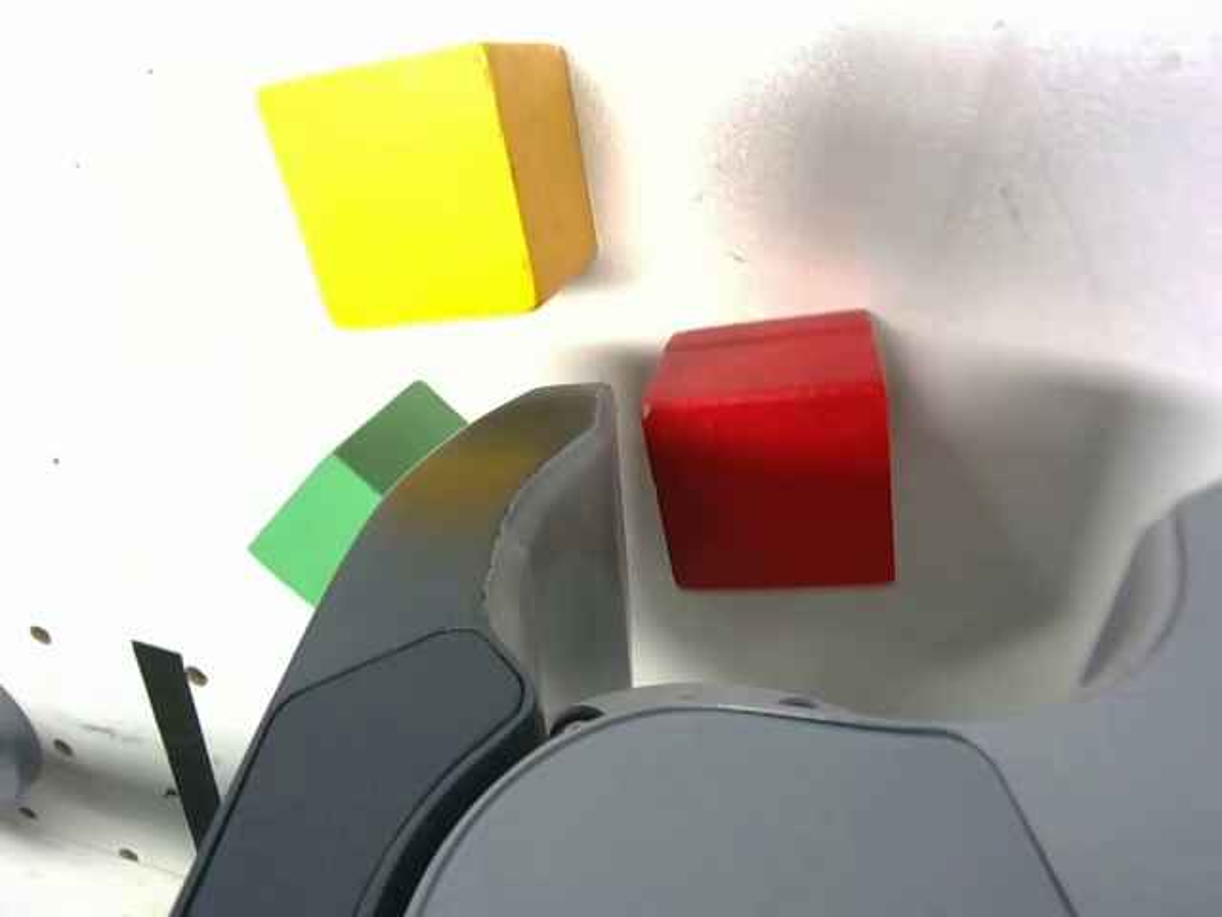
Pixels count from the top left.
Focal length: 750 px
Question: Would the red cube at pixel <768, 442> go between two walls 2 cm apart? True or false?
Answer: False

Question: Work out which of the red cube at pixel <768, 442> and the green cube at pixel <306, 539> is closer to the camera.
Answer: The red cube

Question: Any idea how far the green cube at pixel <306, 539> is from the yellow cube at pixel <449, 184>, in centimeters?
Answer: 8.4 cm

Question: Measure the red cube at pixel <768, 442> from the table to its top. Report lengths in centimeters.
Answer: 4.1 cm

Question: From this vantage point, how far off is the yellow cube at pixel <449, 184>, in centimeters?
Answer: 11.6 cm

